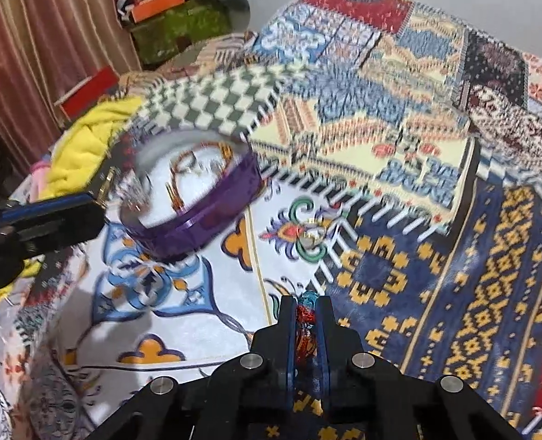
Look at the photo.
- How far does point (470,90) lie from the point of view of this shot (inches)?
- Close to 14.5 in.
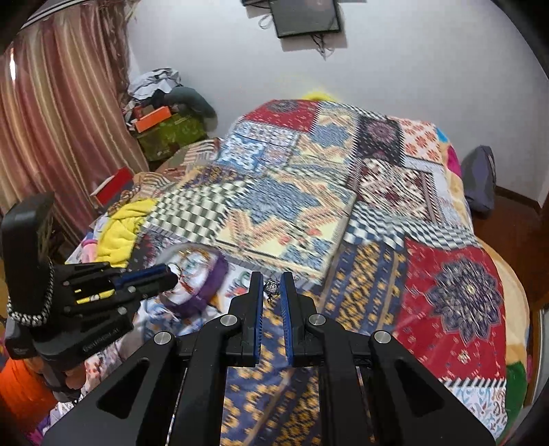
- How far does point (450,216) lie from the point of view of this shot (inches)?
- Close to 12.6 in.
